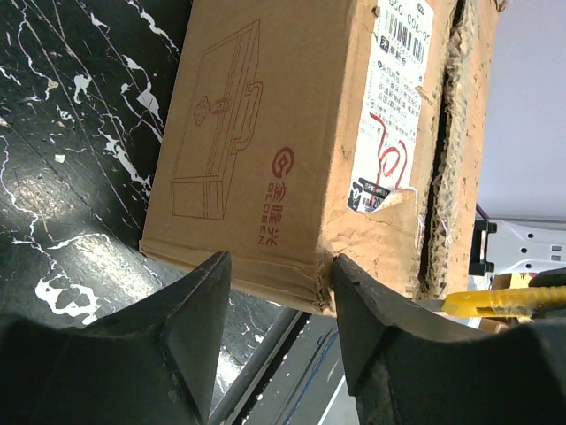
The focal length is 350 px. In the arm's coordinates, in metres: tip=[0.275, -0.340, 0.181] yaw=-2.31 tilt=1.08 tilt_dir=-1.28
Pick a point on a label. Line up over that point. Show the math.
Label: pixel (386, 143)
Spot straight below the gripper: (279, 260)
Offset right in the image ≈ 0.048 m
Offset up in the image ≈ 0.054 m
Image right, in the arm's axes = (cos(yaw), sin(yaw)) = (cos(-2.31), sin(-2.31)) = (-0.674, -0.739)
Image up, in the arm's axes = (-sin(yaw), cos(yaw)) = (0.739, -0.674)
Move = offset right * image right + offset up * image up = 0.048 * (-0.674, -0.739) + 0.054 * (0.739, -0.674) = (0.008, -0.072) m
Goal = tip + move = (0.275, -0.340) + (0.008, -0.072) = (0.283, -0.412) m
Length of the move = sqrt(0.008^2 + (-0.072)^2) = 0.072 m
Lined up before moving (within 0.02 m)? 0.072 >= 0.02, so no
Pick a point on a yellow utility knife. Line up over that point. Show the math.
Yellow utility knife: pixel (501, 303)
Spot straight below the gripper: (279, 260)
Offset right in the image ≈ 0.097 m
Offset up in the image ≈ -0.024 m
Image right, in the arm's axes = (cos(yaw), sin(yaw)) = (cos(-2.31), sin(-2.31)) = (-0.674, -0.739)
Image up, in the arm's axes = (-sin(yaw), cos(yaw)) = (0.739, -0.674)
Move = offset right * image right + offset up * image up = 0.097 * (-0.674, -0.739) + (-0.024) * (0.739, -0.674) = (-0.083, -0.056) m
Goal = tip + move = (0.275, -0.340) + (-0.083, -0.056) = (0.192, -0.396) m
Length of the move = sqrt((-0.083)^2 + (-0.056)^2) = 0.100 m
Lined up before moving (within 0.02 m)? 0.100 >= 0.02, so no
